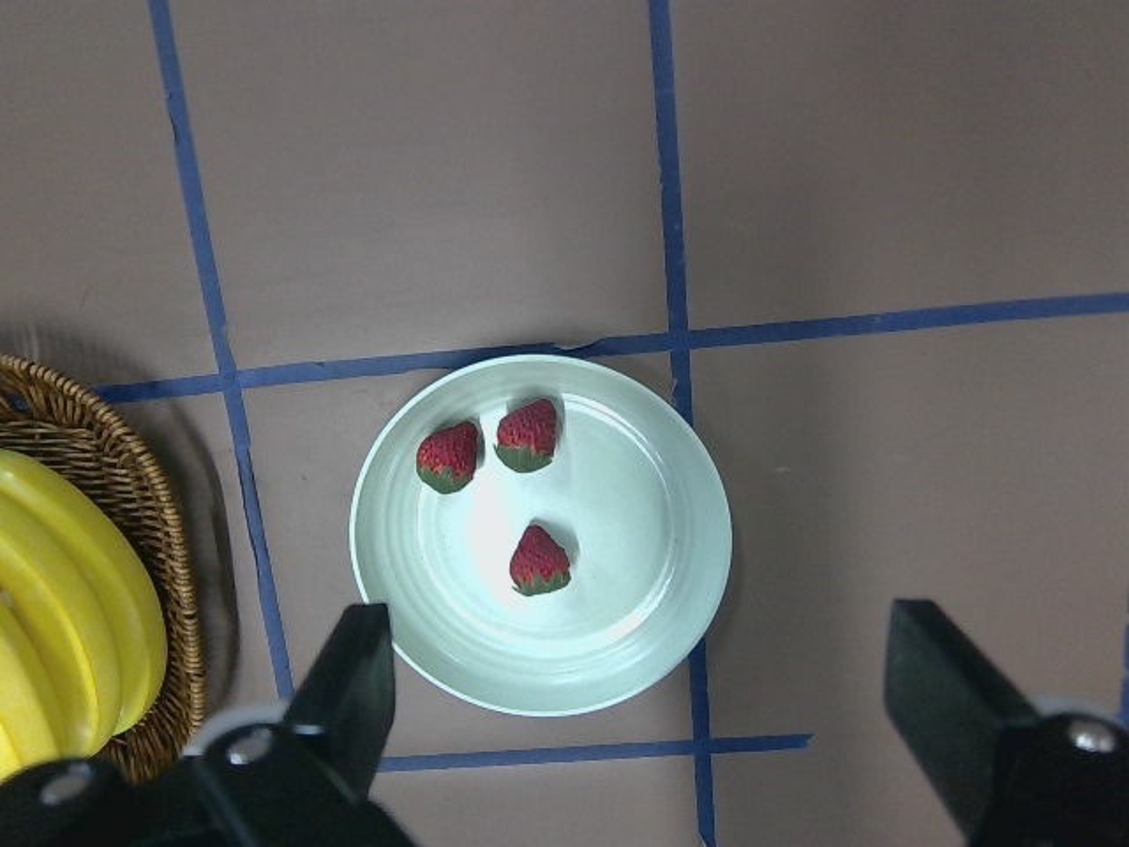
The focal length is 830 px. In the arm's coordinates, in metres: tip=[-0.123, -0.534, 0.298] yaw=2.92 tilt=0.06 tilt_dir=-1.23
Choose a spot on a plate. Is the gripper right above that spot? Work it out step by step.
Plate: at (653, 618)
Where the gripper would land: (629, 414)
Error right in the picture ≈ 0.013 m
Error up in the picture ≈ -0.115 m
Picture right, in the arm's axes = (cos(yaw), sin(yaw)) = (cos(2.92), sin(2.92)) = (-0.976, 0.220)
Picture up, in the arm's axes = (-sin(yaw), cos(yaw)) = (-0.220, -0.976)
Move = error right × picture right + error up × picture up = 0.013 × (-0.976, 0.220) + (-0.115) × (-0.220, -0.976) = (0.013, 0.115) m
New position = tip + move = (-0.123, -0.534) + (0.013, 0.115) = (-0.110, -0.419) m
Length of the move = √(0.013² + 0.115²) = 0.116 m
Lined up (within 0.02 m)? 0.116 ≥ 0.02, so no
